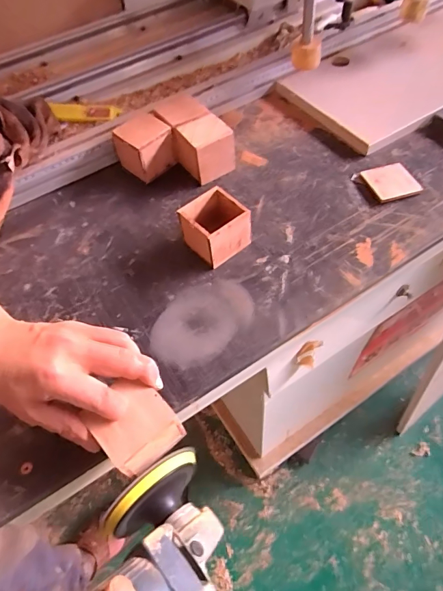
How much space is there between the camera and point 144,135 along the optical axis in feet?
1.782

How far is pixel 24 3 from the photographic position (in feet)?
2.699

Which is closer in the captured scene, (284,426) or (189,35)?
(189,35)

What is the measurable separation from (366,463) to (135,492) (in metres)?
0.969

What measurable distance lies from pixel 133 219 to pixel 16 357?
27.4 centimetres

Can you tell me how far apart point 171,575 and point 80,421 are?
0.439 feet

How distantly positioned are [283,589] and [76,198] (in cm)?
100.0

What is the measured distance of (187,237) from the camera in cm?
49.1

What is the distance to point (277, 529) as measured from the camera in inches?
41.07

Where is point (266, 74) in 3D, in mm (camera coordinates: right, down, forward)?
(74, -359, 665)

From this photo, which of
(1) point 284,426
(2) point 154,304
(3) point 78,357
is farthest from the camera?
(1) point 284,426

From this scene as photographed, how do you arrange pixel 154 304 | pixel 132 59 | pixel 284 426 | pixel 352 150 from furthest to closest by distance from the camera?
pixel 284 426 → pixel 132 59 → pixel 352 150 → pixel 154 304

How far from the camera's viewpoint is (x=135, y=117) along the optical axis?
23.07 inches

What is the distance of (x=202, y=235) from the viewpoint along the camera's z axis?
0.461 meters

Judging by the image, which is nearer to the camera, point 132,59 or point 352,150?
point 352,150

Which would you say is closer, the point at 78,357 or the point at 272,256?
the point at 78,357

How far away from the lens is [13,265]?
1.700 feet

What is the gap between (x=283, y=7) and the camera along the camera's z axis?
2.514ft

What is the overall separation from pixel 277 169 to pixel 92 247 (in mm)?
280

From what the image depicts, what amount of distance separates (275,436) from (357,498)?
30.8 cm

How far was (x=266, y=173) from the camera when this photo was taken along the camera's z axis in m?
0.581

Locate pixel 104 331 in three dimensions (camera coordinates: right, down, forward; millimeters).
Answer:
(-103, 32, 360)

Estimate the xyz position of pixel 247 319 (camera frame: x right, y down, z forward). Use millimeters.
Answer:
(30, 27, 458)
